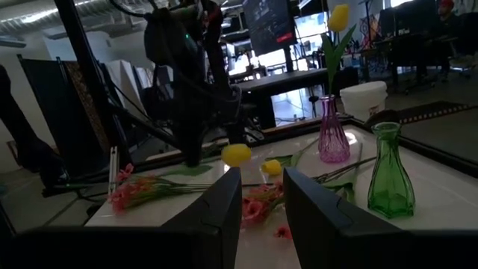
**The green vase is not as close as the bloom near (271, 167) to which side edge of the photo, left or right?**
left

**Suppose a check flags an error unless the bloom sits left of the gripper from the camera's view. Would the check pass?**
no

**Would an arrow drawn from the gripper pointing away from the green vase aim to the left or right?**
left

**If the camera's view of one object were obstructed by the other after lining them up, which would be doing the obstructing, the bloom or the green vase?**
the green vase

